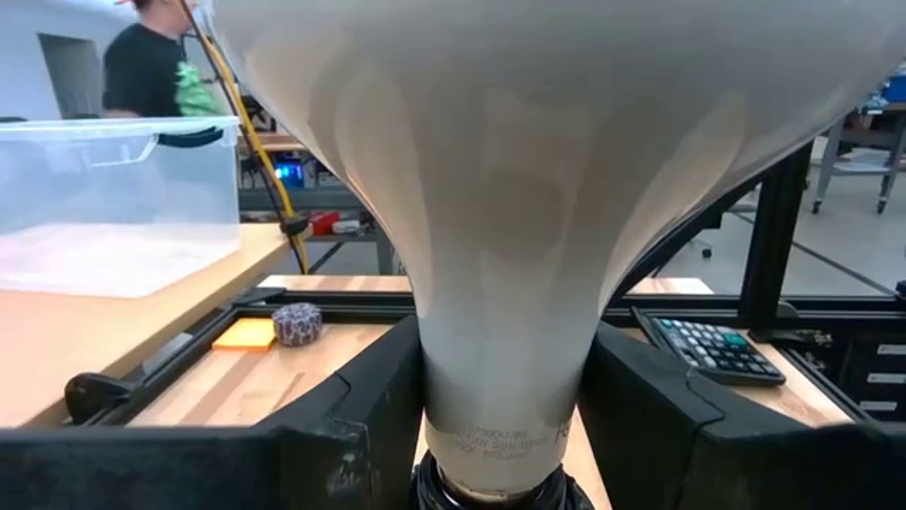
Relative to where the jaws point in the wrist view, the bulb is 0.05 m up.
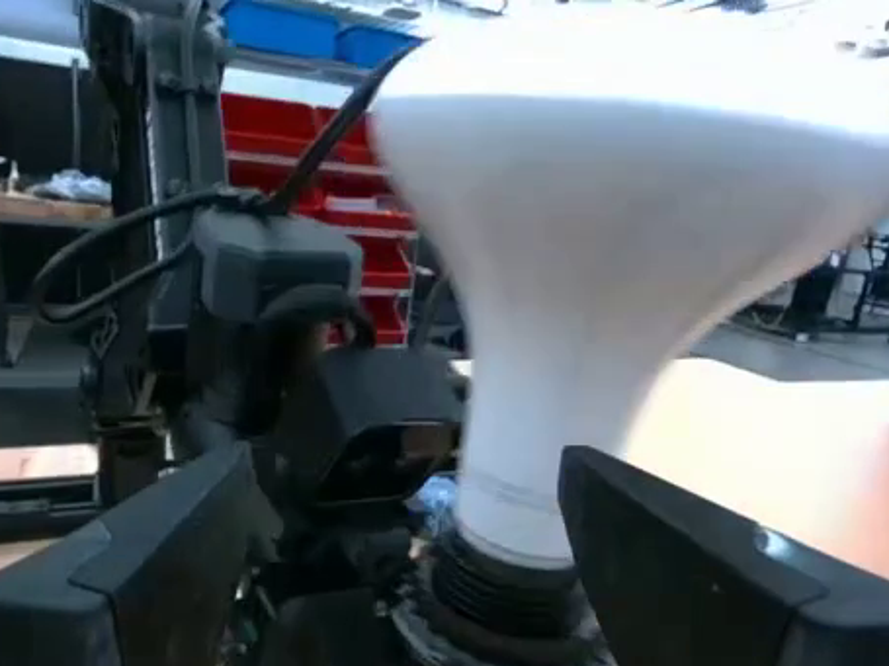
Relative to where the jaws point in the wrist view, the bulb is 0.05 m up.
